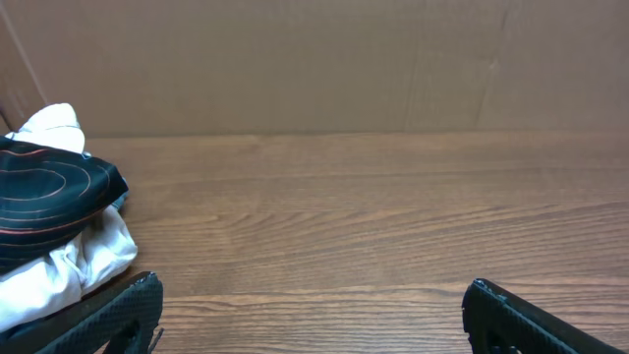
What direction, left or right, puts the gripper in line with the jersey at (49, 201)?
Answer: left
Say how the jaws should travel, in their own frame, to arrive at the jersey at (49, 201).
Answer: left by 7.8 inches; down by 1.9 inches; forward by 5.2 inches
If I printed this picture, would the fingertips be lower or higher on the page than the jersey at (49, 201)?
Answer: lower
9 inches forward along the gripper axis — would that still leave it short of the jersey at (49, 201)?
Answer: no
